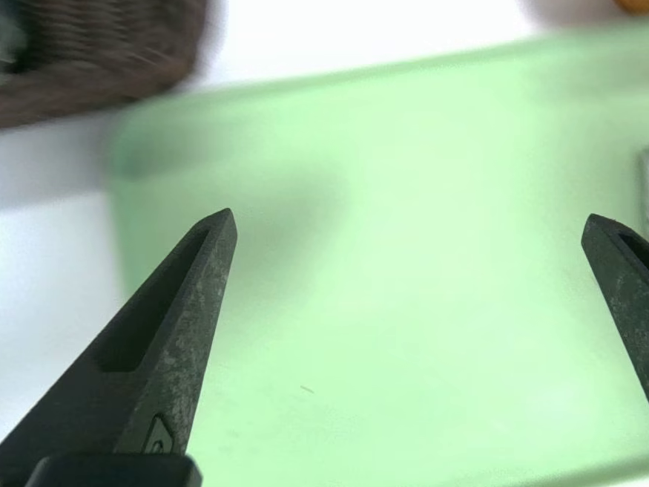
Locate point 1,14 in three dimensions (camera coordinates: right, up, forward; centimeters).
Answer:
(-16.9, 12.1, 26.6)

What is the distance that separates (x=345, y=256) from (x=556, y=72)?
0.178 m

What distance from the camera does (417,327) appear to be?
279 mm

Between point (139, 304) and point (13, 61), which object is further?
point (13, 61)

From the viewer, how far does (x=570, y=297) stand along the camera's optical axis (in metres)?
0.276

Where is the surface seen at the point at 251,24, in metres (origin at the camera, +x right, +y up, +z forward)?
(-0.045, 0.138, 0.304)

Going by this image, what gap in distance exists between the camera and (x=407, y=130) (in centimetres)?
29.0

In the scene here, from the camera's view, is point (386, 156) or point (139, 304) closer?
point (139, 304)

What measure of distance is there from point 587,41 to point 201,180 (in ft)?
0.850

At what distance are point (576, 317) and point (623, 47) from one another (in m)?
0.176

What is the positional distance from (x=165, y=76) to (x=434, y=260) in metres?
0.172

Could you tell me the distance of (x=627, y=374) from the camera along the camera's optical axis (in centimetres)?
27.0

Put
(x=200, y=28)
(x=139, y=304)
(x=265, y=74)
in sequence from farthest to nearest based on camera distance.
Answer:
(x=265, y=74)
(x=200, y=28)
(x=139, y=304)

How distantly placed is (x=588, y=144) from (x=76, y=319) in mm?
327

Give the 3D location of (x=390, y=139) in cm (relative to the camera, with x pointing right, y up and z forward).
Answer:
(4.1, 6.3, 29.0)

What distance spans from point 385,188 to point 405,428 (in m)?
0.141

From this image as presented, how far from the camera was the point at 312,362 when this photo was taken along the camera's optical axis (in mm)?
280

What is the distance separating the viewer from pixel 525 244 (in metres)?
0.280

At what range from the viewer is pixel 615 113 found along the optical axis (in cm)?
28.5

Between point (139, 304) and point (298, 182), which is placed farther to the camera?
point (298, 182)

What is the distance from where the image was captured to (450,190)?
0.285 m

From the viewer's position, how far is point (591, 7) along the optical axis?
0.293 m

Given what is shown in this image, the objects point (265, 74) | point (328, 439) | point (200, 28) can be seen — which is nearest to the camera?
point (200, 28)
